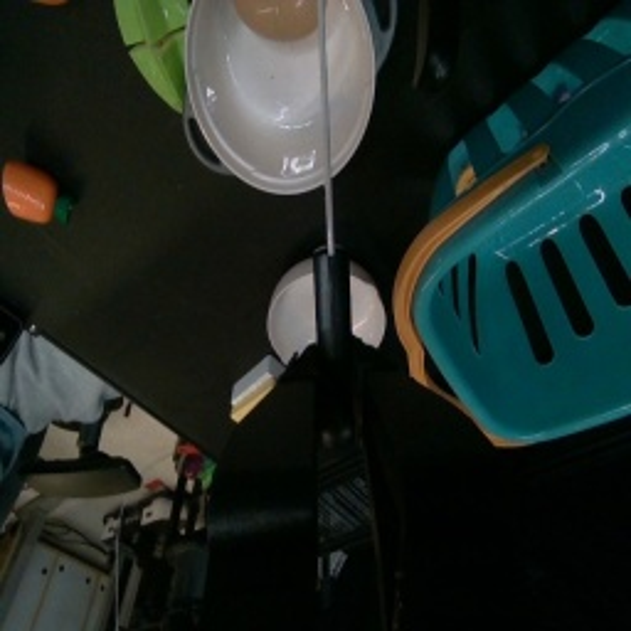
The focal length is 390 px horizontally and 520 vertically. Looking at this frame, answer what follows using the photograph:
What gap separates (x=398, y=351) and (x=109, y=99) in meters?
0.33

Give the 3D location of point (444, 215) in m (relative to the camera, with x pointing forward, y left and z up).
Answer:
(0.210, -0.069, 0.040)

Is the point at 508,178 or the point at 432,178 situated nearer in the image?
the point at 508,178

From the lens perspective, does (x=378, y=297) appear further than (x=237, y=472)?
Yes

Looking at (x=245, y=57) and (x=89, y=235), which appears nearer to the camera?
(x=245, y=57)

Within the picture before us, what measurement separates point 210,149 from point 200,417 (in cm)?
33.6

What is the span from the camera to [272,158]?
285 millimetres

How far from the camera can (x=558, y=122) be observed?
19.2 cm

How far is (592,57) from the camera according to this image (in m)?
0.22

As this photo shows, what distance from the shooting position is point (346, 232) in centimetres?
35.8

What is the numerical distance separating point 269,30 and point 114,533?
8.568 feet

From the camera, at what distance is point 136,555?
212.2 centimetres

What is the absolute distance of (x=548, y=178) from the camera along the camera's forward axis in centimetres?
18.3

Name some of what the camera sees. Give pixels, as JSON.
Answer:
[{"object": "paring knife", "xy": [329, 149]}]

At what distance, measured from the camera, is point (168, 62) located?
0.25 meters

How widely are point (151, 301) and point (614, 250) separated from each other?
434 millimetres

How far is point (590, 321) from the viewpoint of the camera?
0.31 m

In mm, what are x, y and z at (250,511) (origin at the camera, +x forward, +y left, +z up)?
(72, 12, -28)
